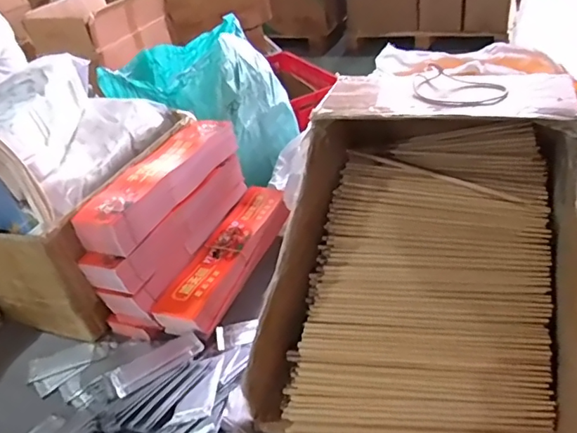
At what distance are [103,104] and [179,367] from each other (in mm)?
568

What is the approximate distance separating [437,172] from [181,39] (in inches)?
85.27

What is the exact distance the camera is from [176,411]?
59.6 centimetres

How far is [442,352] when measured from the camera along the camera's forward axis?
602 mm

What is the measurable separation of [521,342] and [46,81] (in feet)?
2.71

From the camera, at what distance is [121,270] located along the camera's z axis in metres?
0.73

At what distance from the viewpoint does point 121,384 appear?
68.3 centimetres

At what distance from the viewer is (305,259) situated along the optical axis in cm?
70.2

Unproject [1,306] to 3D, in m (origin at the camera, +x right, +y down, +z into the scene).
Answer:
(-0.478, 0.151, 0.860)

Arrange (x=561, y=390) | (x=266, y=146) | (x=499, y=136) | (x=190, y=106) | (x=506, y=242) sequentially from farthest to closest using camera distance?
1. (x=266, y=146)
2. (x=190, y=106)
3. (x=499, y=136)
4. (x=506, y=242)
5. (x=561, y=390)

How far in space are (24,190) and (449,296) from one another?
57.8 centimetres

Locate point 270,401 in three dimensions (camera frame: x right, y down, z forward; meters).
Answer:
(-0.022, 0.232, 0.628)

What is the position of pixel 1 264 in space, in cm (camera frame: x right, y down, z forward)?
(-42.0, 7.0, 75.4)

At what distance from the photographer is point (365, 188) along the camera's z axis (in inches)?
30.25

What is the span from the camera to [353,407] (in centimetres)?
59.5

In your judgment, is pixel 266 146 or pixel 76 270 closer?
pixel 76 270

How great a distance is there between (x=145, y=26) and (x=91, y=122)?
135.7 cm

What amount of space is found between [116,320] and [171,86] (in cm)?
51.4

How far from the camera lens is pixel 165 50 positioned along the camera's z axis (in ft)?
4.46

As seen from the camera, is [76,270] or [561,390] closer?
[561,390]

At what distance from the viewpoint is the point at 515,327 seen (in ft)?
1.97

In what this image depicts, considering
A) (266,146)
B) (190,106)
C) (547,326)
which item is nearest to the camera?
(547,326)

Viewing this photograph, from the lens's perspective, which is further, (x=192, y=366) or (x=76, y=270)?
(x=76, y=270)
